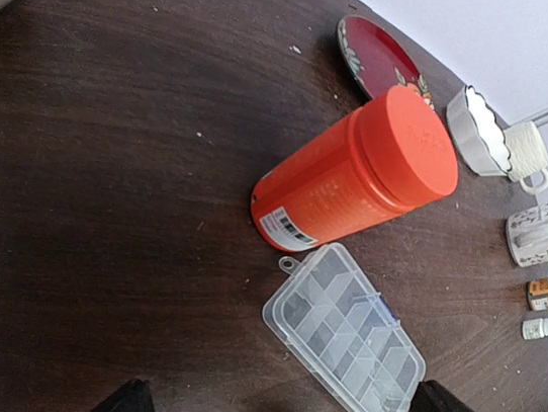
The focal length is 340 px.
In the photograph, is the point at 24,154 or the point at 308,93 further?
the point at 308,93

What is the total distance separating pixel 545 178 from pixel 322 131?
1.743 ft

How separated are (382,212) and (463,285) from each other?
250 mm

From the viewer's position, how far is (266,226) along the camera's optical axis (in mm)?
190

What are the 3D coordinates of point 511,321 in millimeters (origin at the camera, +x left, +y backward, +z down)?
(-334, -378, 157)

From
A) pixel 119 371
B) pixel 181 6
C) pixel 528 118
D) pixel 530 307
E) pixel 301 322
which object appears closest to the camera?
pixel 119 371

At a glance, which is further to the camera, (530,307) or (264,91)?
(530,307)

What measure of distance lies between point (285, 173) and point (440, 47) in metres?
0.528

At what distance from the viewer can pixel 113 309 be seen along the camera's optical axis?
142 mm

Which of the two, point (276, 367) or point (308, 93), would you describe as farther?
point (308, 93)

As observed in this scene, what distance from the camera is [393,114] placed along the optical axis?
4.85 inches

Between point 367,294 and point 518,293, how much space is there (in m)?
0.391

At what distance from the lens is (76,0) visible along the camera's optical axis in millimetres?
178

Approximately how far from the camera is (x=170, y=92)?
19.7cm

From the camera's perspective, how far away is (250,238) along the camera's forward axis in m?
0.195

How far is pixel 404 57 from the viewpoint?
0.376 metres

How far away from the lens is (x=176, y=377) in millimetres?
146

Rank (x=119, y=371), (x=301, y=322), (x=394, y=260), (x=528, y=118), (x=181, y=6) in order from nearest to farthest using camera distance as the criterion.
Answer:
(x=119, y=371)
(x=301, y=322)
(x=181, y=6)
(x=394, y=260)
(x=528, y=118)

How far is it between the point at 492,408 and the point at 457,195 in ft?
0.872

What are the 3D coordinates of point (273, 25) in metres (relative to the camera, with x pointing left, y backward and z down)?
(0.001, -0.278, -0.162)

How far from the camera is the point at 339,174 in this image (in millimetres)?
142

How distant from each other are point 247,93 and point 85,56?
4.44 inches

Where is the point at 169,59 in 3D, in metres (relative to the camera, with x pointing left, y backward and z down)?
(0.069, -0.205, -0.098)
